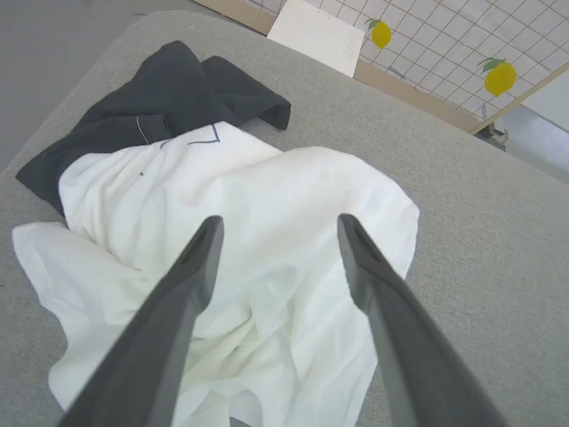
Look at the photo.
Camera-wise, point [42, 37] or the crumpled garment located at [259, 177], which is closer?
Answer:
crumpled garment located at [259, 177]
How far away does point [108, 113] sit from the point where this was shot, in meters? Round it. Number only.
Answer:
0.24
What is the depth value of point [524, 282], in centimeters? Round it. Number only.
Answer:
31
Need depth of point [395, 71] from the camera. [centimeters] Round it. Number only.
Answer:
84
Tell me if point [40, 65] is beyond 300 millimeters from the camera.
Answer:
yes
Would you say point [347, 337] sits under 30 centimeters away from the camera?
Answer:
yes
